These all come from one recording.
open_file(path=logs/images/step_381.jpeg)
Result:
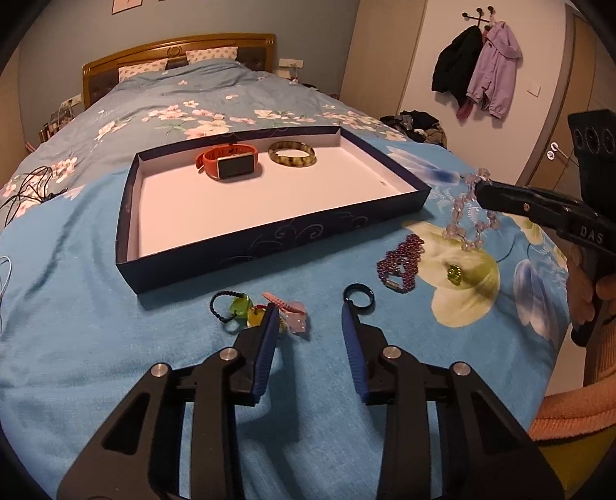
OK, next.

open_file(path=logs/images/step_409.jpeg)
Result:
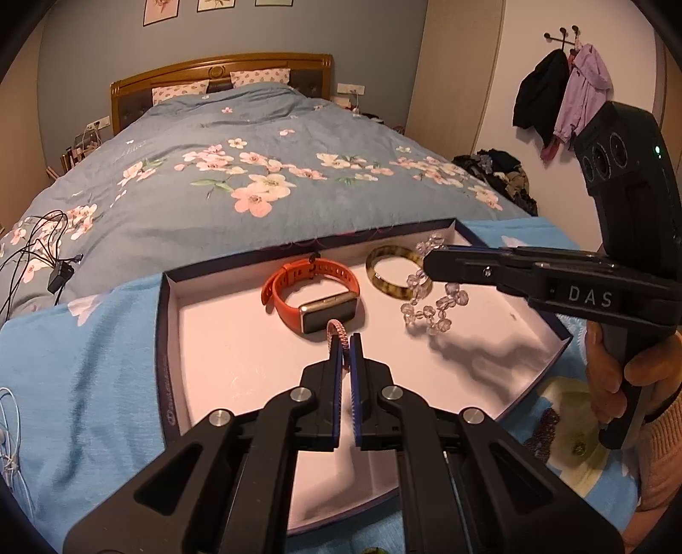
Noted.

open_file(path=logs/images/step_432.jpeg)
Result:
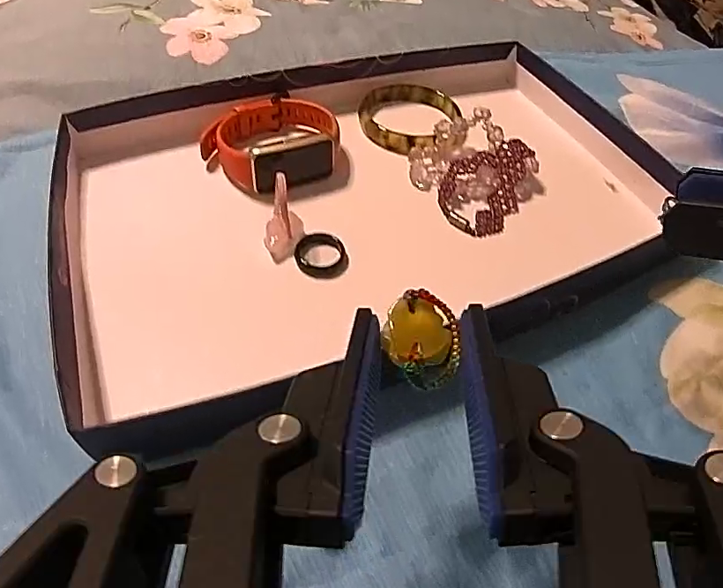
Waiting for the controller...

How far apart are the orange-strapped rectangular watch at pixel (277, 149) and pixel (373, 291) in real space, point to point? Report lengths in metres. 0.082 m.
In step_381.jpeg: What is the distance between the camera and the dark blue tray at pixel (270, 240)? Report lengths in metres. 0.164 m.
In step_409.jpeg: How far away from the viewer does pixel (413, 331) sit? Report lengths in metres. 0.194 m.
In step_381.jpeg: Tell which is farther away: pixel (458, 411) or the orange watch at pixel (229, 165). The orange watch at pixel (229, 165).
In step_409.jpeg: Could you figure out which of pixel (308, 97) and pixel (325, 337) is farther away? Pixel (308, 97).
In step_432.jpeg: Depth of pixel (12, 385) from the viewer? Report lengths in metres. 0.183 m.
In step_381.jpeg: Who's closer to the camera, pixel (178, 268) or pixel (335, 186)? Pixel (178, 268).
